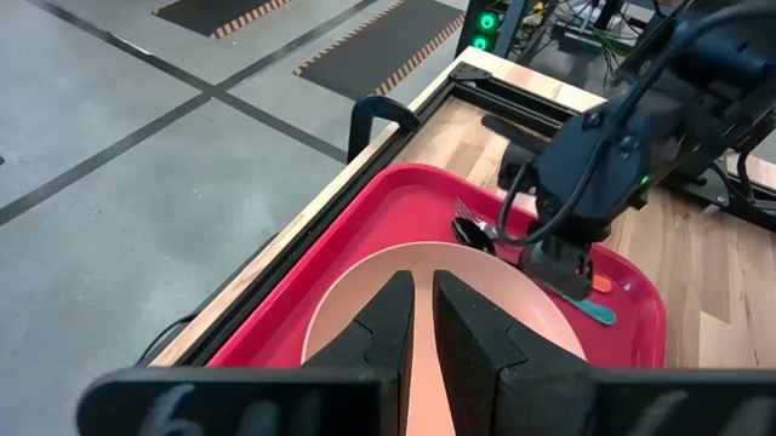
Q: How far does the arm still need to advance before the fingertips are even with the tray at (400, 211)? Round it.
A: approx. 36 centimeters
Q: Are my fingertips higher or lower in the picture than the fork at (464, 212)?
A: lower
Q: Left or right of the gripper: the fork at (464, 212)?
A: right
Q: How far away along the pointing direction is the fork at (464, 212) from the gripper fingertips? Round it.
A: approx. 37 centimeters
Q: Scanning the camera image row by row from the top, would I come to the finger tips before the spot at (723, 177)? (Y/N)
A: N
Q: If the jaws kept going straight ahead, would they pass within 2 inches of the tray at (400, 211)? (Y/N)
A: N
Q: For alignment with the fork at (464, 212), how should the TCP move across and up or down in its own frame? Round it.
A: right by 8 centimeters, down by 10 centimeters
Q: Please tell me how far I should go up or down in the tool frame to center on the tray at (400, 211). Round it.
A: down by 10 centimeters
